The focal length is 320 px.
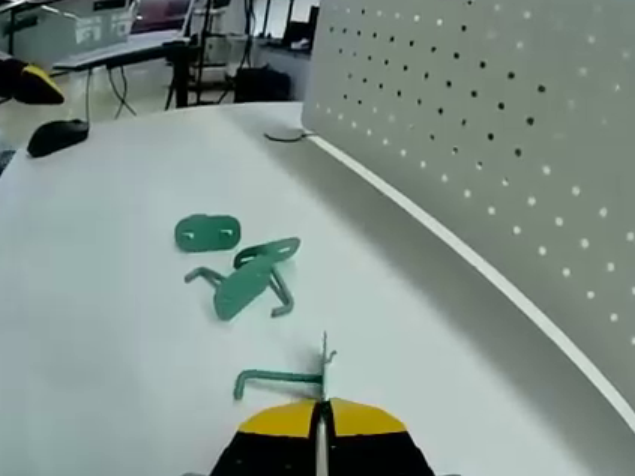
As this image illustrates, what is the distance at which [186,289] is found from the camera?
17.7 cm

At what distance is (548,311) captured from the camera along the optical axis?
18.7 centimetres

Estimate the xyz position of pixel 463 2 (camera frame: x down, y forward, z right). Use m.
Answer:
(-0.192, 0.182, 0.115)

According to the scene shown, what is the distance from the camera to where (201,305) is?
16.9 cm

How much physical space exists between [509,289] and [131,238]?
29.7 centimetres

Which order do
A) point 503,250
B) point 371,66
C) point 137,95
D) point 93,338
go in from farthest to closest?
point 137,95 > point 371,66 > point 503,250 > point 93,338

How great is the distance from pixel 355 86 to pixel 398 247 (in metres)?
0.188

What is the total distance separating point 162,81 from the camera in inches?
138.62

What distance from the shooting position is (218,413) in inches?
4.76

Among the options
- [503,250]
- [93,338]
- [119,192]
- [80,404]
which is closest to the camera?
[80,404]

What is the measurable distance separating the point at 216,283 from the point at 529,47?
0.870 ft

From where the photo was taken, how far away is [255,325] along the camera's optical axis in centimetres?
16.5

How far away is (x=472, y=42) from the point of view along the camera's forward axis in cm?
19.1

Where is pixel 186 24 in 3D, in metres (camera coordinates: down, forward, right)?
(-0.457, 0.521, -0.277)

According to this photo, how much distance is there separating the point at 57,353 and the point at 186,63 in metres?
0.712

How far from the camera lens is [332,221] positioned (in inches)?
10.22

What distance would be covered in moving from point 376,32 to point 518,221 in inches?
8.89

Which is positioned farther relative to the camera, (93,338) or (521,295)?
(521,295)

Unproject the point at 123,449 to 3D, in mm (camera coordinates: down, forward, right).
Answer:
(90, 94, -84)

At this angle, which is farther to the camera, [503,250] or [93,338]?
[503,250]

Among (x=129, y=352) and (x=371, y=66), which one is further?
(x=371, y=66)

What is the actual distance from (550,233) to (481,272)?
0.071 m

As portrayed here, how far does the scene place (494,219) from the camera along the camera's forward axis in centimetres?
21.9
